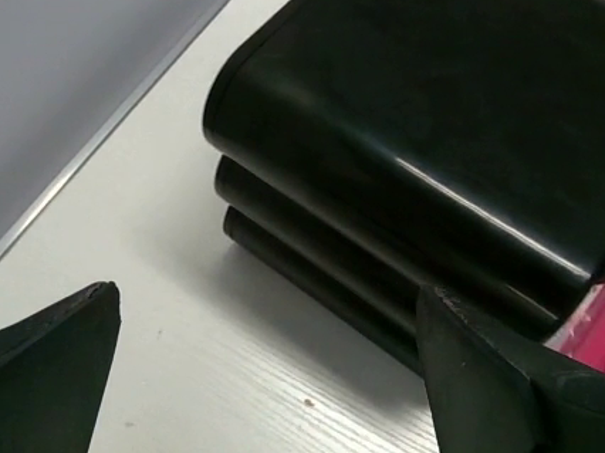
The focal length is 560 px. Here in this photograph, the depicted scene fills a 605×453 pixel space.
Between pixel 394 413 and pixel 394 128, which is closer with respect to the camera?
pixel 394 128

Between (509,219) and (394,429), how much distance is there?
0.638ft

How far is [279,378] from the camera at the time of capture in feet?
1.25

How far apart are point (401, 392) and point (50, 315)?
30.6 centimetres

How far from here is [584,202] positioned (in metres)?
0.24

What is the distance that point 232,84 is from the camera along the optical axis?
0.871ft

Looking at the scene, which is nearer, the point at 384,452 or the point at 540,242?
the point at 540,242

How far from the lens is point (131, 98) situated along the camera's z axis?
488 millimetres

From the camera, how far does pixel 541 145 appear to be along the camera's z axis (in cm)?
25.0

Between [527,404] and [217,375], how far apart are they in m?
0.32

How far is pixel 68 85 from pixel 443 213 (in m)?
0.36

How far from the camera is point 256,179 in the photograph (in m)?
0.31

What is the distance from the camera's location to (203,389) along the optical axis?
37.6cm

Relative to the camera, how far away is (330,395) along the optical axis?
37.7cm

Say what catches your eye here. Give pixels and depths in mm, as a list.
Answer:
- table (225,442): 361 mm
- black case (452,73): 266 mm

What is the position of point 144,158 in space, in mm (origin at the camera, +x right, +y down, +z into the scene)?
(-131, -56, 457)

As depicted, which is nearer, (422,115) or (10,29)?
(422,115)

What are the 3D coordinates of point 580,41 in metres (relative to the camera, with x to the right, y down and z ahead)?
(0.137, -0.091, 0.278)
